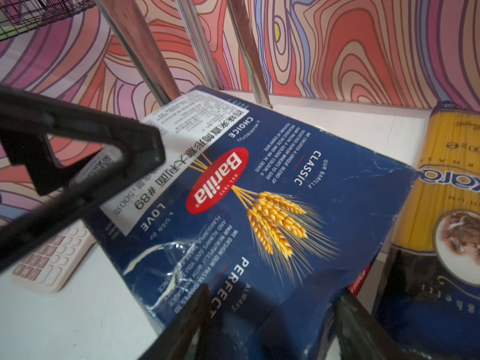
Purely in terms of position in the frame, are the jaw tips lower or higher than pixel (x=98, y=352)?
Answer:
In the frame, the jaw tips appear higher than pixel (x=98, y=352).
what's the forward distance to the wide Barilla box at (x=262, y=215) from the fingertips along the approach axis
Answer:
0.035 meters ahead.
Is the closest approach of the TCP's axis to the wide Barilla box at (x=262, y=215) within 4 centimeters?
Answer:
yes
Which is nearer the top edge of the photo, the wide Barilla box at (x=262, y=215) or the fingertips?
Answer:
The wide Barilla box at (x=262, y=215) is nearer the top of the photo than the fingertips.
